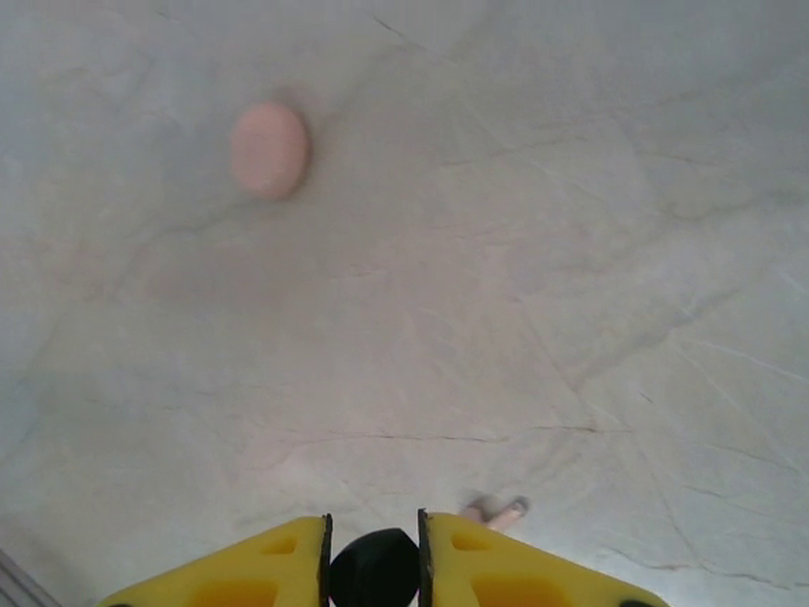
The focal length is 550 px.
50 cm forward along the gripper axis — would that still leave it short of the small round salmon-pink puck? (yes/no) no
